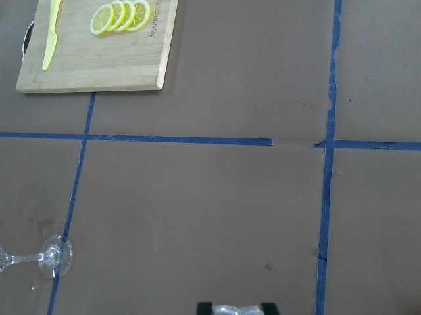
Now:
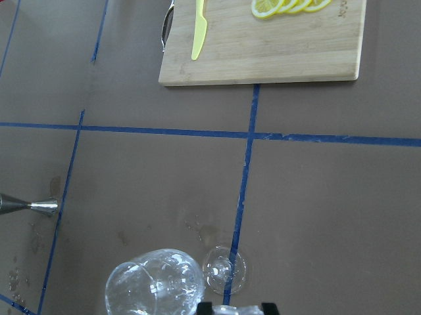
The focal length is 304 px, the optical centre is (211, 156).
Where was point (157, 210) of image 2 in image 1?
[8, 207]
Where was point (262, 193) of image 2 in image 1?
[89, 187]
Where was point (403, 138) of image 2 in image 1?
[188, 137]
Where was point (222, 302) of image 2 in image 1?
[50, 286]
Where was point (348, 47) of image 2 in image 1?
[154, 62]
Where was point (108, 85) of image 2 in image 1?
out of view
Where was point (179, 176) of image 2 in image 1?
[28, 175]
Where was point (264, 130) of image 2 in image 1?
[95, 132]
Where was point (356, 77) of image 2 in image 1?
[160, 87]
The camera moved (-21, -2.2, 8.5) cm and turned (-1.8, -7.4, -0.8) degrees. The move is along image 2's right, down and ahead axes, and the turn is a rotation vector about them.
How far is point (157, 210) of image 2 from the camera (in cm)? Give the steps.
Same point in image 1: (8, 207)
Lens distortion: small
Without the rotation = (8, 207) rotated by (1.8, 7.4, 0.8) degrees = (61, 192)
Shift in x = 61 − 157 = -96 px
Pixels from centre = 61 − 211 = -150 px
Depth = (focal length × move right − pixels from centre × move ahead) / shift = (304 × (-21) − (-150) × 8.5) / (-96) = (-6384 − (-1275)) / (-96) = -5109 / (-96) = 53.2 cm
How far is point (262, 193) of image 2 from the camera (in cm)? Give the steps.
Same point in image 1: (89, 187)
Lens distortion: small
Without the rotation = (89, 187) rotated by (1.8, 7.4, 0.8) degrees = (132, 175)
Shift in x = 132 − 262 = -130 px
Pixels from centre = 132 − 211 = -79 px
Depth = (focal length × move right − pixels from centre × move ahead) / shift = (304 × (-21) − (-79) × 8.5) / (-130) = (-6384 − (-671.5)) / (-130) = -5712.5 / (-130) = 43.9 cm
